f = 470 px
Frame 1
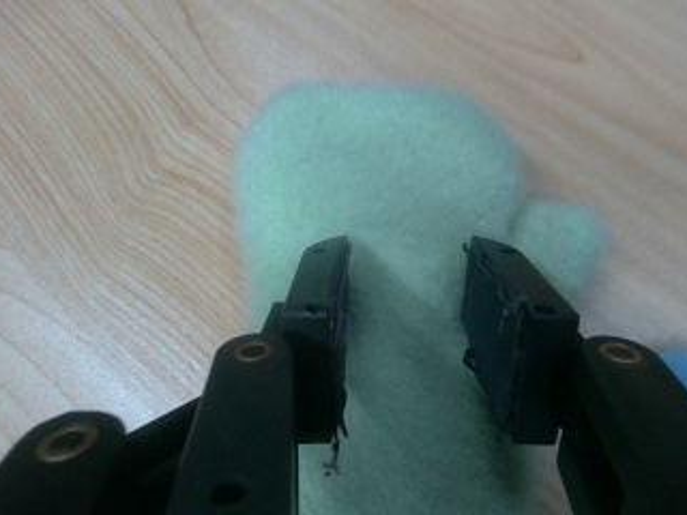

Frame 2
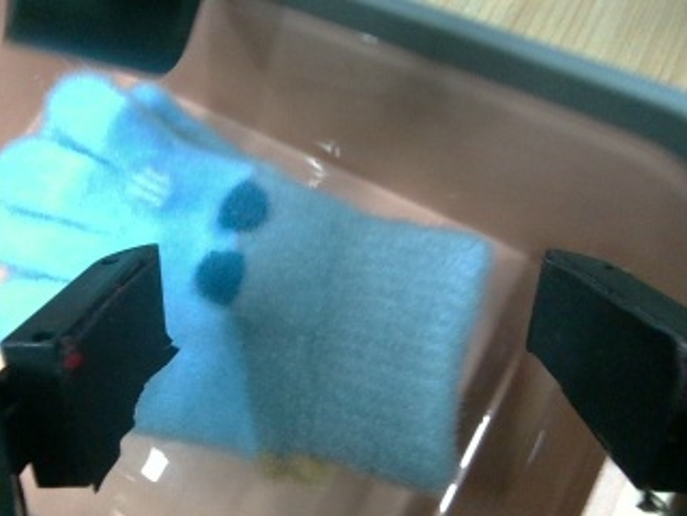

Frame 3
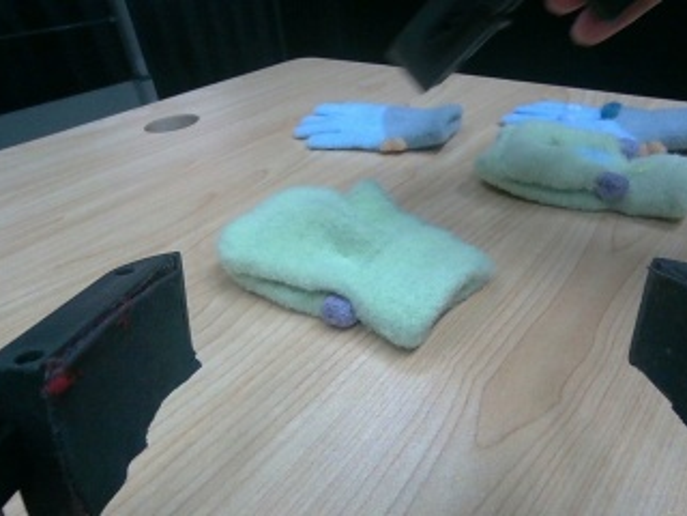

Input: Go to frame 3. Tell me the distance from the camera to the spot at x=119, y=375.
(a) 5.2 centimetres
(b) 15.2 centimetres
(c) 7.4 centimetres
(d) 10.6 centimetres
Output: c
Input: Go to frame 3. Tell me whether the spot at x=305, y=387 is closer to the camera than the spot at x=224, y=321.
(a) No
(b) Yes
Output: b
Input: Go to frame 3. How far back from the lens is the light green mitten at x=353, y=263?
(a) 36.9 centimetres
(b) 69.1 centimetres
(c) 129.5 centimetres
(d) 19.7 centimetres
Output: d
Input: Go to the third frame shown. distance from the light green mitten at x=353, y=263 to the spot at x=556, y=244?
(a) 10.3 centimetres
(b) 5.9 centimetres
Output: a
